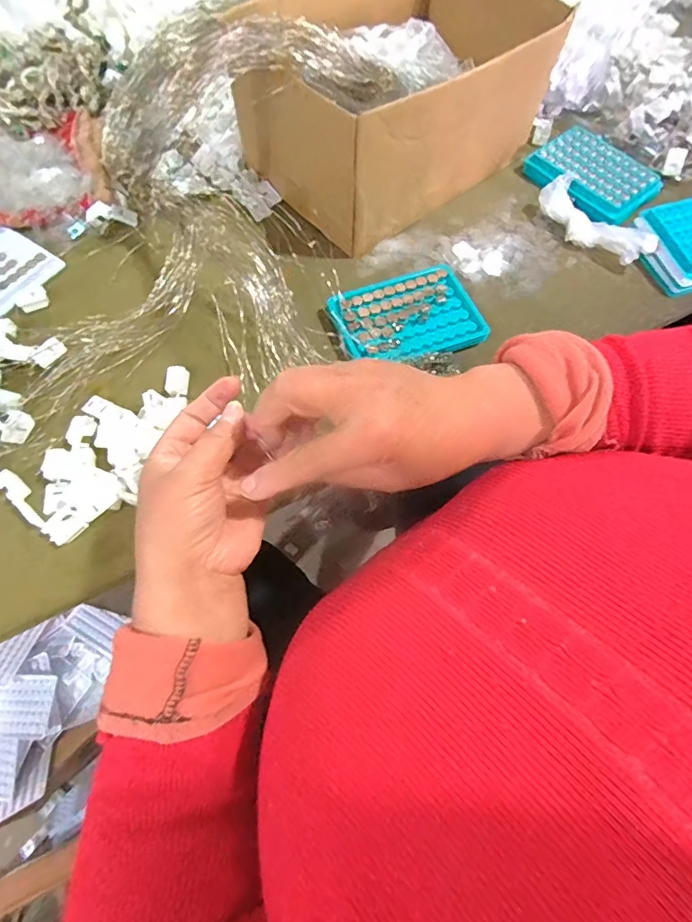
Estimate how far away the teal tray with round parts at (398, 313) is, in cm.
46.9
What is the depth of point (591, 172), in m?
0.55
